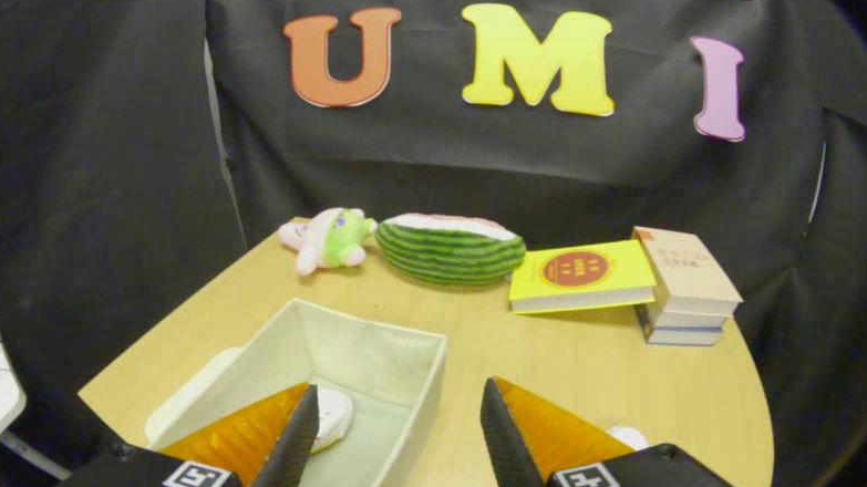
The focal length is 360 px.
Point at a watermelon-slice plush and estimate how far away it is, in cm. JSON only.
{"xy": [453, 250], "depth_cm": 65.9}
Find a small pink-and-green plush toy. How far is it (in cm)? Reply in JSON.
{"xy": [326, 237], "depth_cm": 73.4}
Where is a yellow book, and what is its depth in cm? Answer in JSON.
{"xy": [596, 276], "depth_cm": 59.7}
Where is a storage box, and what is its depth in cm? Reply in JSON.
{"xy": [370, 359], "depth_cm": 41.5}
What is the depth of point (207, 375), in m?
0.49
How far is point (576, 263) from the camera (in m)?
0.66
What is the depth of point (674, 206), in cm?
74.1
